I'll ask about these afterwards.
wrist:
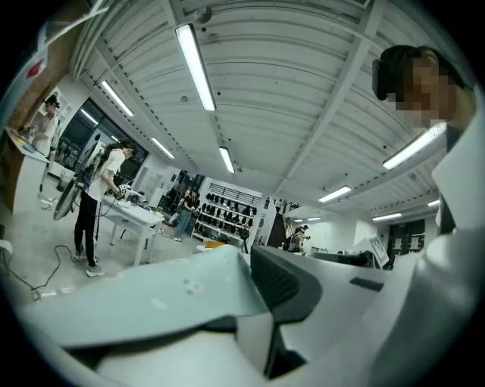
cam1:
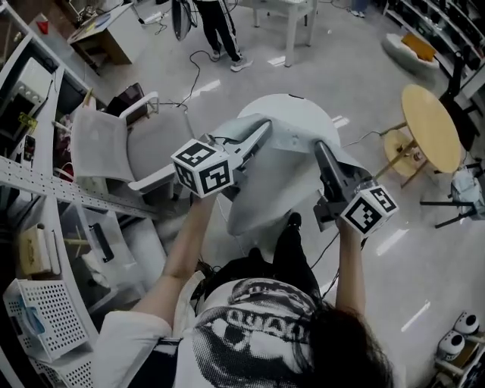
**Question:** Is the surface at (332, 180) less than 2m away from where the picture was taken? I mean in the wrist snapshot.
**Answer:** no

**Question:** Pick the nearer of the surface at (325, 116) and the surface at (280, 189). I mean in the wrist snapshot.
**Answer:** the surface at (325, 116)

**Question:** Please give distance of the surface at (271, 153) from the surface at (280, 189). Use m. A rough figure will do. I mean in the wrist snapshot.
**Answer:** approximately 1.7m

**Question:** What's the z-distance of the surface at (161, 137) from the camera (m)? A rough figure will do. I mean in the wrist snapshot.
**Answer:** approximately 3.0m

